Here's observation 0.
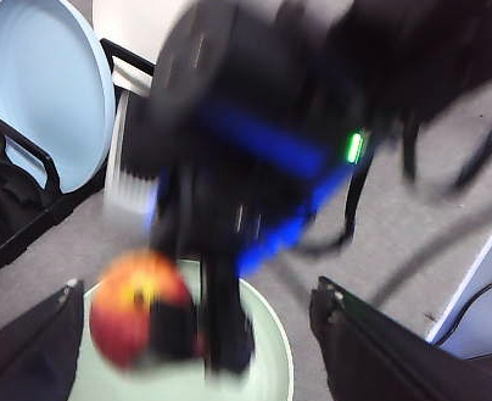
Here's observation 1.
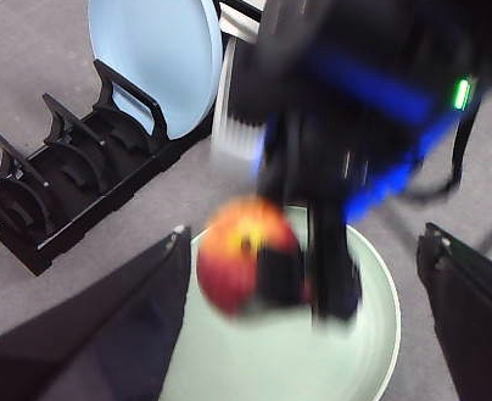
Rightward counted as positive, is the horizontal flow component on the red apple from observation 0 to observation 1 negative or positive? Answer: positive
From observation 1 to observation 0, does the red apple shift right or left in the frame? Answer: left
